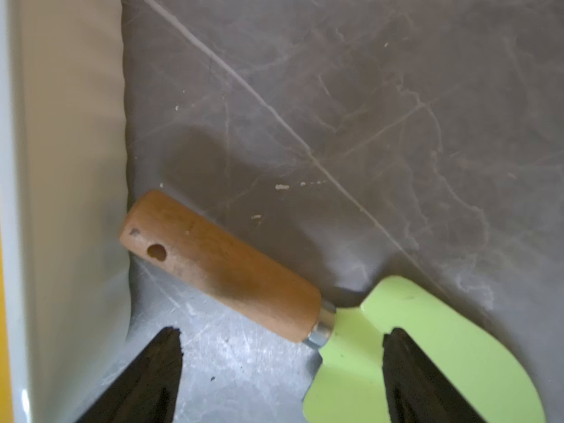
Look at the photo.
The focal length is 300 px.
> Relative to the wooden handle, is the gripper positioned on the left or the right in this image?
right
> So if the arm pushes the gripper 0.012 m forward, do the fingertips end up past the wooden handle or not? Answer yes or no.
no
